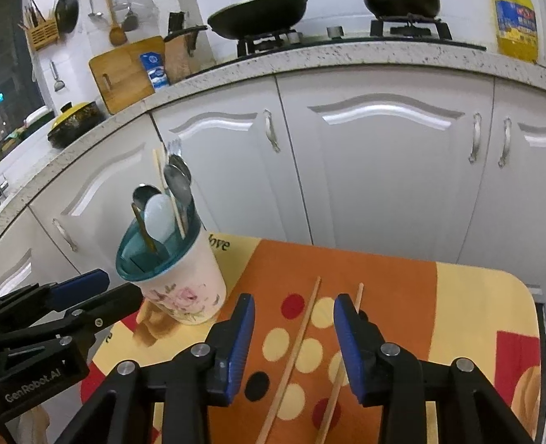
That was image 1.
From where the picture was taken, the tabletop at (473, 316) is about 21.0 centimetres away.
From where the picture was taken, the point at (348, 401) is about 19.3 centimetres away.
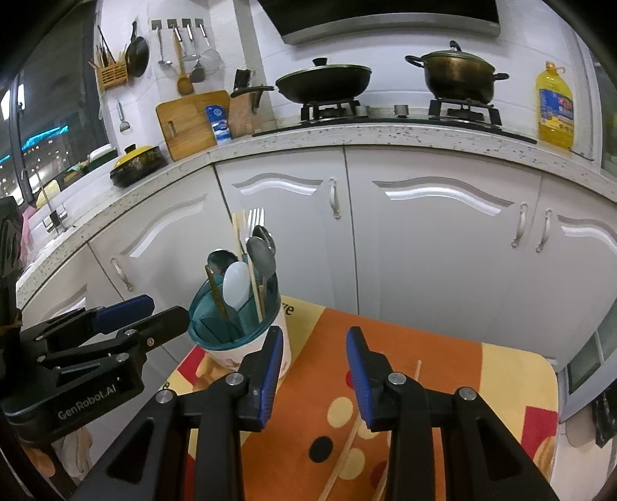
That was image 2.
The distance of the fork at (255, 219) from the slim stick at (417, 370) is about 28.0 centimetres.
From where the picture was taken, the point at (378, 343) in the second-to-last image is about 8.0 centimetres away.
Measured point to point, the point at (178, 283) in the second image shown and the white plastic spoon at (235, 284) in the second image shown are 51.3 centimetres apart.
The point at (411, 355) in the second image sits 29.5 centimetres from the camera.
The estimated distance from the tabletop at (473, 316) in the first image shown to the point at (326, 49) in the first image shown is 47.3 centimetres.
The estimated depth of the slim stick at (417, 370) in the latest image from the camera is 27.0 centimetres.
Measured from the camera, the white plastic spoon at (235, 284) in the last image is 27.2 centimetres away.
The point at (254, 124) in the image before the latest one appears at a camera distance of 58.7 centimetres.
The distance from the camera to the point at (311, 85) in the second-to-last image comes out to 46.3 centimetres.
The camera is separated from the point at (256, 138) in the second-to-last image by 61.1 centimetres.
